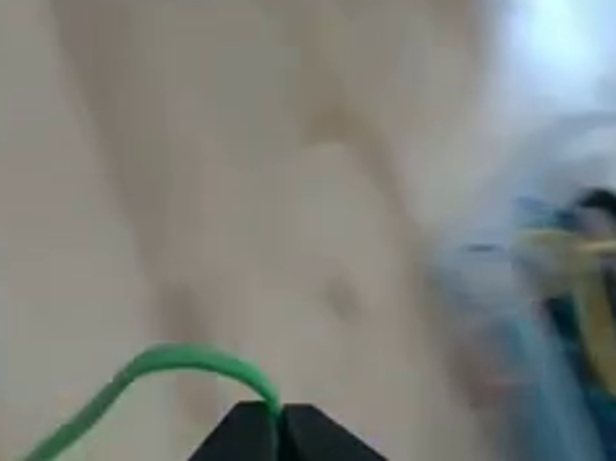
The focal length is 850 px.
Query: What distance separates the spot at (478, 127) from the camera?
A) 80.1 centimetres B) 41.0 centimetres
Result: B
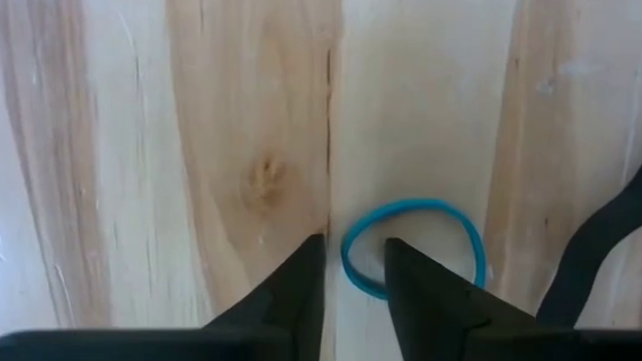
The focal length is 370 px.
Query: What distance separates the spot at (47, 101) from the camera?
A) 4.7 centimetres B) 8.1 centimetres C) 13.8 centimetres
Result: B
